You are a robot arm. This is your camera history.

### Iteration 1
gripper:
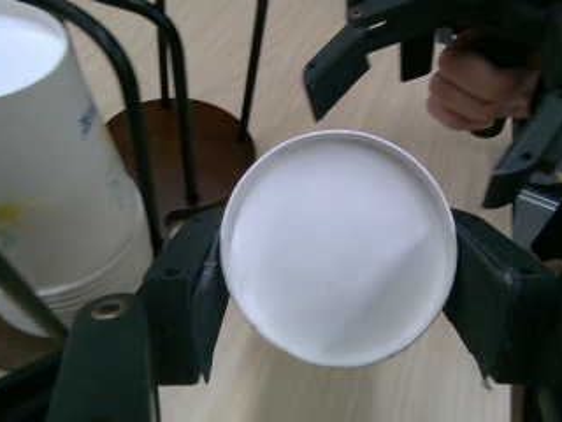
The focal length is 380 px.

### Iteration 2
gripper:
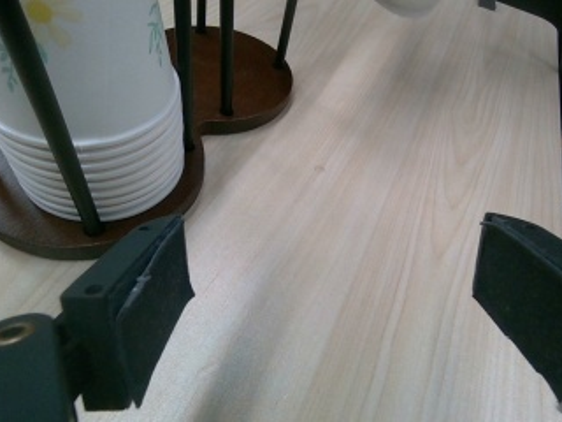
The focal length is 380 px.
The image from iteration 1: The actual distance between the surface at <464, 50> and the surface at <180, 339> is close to 18.9 cm.
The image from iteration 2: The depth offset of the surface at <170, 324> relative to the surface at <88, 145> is -4.1 cm.
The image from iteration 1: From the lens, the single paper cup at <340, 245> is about 8.4 cm away.
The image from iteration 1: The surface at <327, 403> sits 19.0 cm from the camera.
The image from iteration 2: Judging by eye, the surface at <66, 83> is 11.9 cm from the camera.
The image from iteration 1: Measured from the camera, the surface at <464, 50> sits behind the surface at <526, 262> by 11.5 cm.
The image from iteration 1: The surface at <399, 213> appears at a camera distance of 8.4 cm.
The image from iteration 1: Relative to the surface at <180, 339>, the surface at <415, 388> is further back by 13.0 cm.
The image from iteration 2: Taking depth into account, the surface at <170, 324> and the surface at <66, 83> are 8.1 cm apart.
